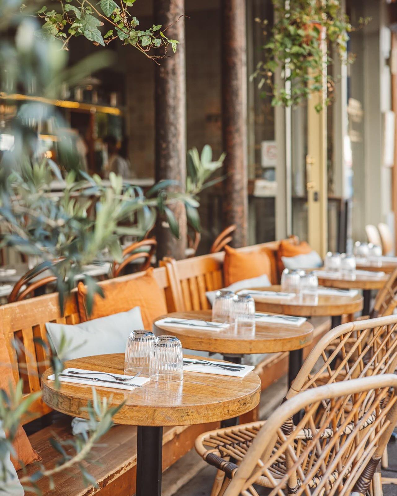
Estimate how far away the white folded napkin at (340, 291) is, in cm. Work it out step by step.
Edges: (317, 290), (358, 293)
True size: about 22.4 cm
Size in pixels = sqrt((358 - 317)^2 + (293 - 290)^2) = 41 px
Focal length: about 620 px
Distance = focal length * true size / size in pixels = 620 * 22.4 / 41 = 338.7 cm
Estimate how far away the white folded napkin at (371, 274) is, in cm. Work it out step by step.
Edges: (355, 273), (386, 276)
True size: about 21.8 cm
Size in pixels = sqrt((386 - 355)^2 + (276 - 273)^2) = 31 px
Distance = focal length * true size / size in pixels = 620 * 21.8 / 31 = 436.0 cm
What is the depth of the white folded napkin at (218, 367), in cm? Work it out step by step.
Edges: (183, 363), (251, 371)
True size: about 21.8 cm
Size in pixels = sqrt((251 - 183)^2 + (371 - 363)^2) = 68 px
Distance = focal length * true size / size in pixels = 620 * 21.8 / 68 = 198.8 cm
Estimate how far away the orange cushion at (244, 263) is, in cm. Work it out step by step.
Edges: (223, 266), (271, 266)
True size: about 32.4 cm
Size in pixels = 271 - 223 = 48 px
Distance = focal length * true size / size in pixels = 620 * 32.4 / 48 = 418.5 cm
